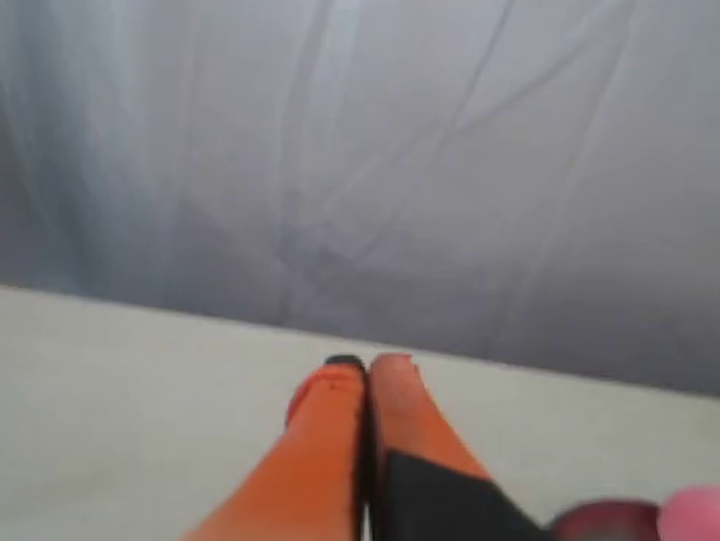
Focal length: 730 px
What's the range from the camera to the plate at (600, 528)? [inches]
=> I'd say 22.8in.
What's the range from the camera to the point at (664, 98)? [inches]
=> I'd say 28.1in.
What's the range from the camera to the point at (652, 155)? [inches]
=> I'd say 29.5in.
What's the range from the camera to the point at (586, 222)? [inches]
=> I'd say 31.2in.
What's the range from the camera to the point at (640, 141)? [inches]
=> I'd say 29.1in.
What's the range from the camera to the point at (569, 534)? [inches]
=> I'd say 22.3in.
